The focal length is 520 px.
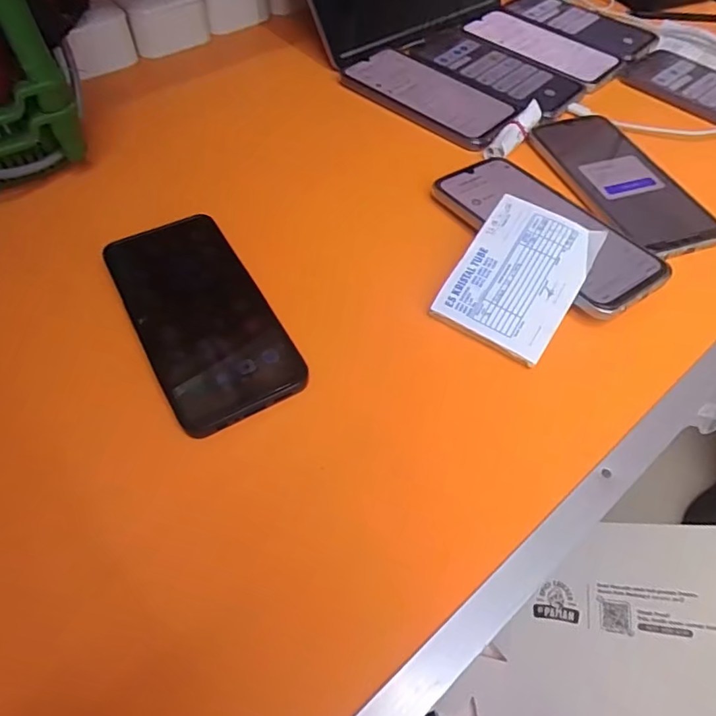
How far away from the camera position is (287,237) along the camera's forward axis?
370mm

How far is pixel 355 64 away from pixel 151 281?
33.0 cm

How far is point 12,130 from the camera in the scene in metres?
0.350

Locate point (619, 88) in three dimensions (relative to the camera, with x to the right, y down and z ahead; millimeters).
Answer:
(259, -268, 513)

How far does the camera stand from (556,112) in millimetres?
485

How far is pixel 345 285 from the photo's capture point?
366 millimetres

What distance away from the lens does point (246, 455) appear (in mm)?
293

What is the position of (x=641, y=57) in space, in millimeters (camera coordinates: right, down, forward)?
(299, -318, 546)

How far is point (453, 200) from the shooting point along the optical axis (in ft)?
1.309

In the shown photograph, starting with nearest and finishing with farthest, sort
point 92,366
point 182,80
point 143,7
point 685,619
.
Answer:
point 92,366 < point 685,619 < point 143,7 < point 182,80

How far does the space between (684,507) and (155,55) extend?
135.5cm

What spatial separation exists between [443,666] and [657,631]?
27.0 centimetres

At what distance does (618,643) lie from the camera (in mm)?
410

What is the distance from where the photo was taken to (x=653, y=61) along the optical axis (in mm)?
539

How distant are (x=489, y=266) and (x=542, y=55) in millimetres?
348

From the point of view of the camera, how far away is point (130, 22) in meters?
0.497

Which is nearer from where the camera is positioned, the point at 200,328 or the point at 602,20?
the point at 200,328

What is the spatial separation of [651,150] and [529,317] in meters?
0.238

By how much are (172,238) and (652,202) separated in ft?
1.190

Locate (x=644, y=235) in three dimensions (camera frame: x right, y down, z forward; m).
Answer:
(0.212, -0.091, 0.383)

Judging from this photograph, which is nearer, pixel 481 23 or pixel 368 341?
pixel 368 341

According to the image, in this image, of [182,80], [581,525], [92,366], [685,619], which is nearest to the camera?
[92,366]

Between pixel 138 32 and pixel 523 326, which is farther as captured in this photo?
pixel 138 32
